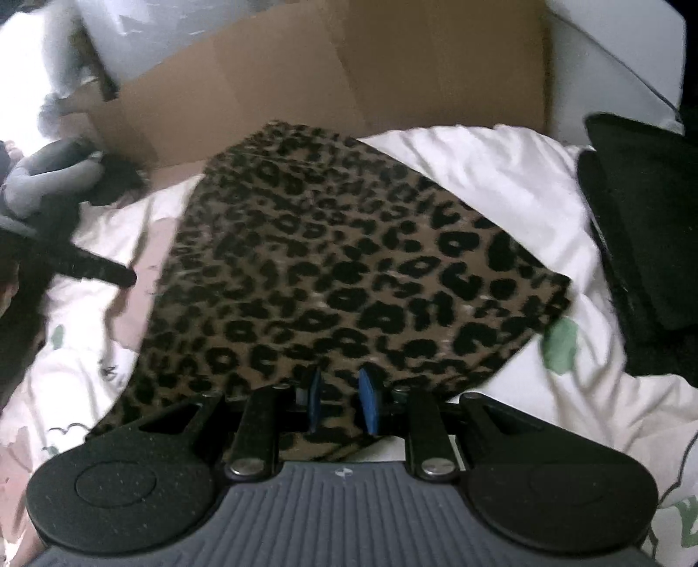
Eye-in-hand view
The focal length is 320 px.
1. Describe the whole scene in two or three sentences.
A piece of animal-print fabric lies spread out on a white sheet with a faint pattern, with a black gripper in the foreground. A brown cardboard panel stands behind it, and a black padded-looking or folded item sits at the right. Some grey and dark objects are partly visible at the left.
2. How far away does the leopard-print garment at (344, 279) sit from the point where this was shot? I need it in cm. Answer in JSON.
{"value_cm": 24.1}
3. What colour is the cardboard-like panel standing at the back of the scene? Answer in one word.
Brown
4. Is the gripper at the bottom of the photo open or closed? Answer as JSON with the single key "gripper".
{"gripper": "open"}
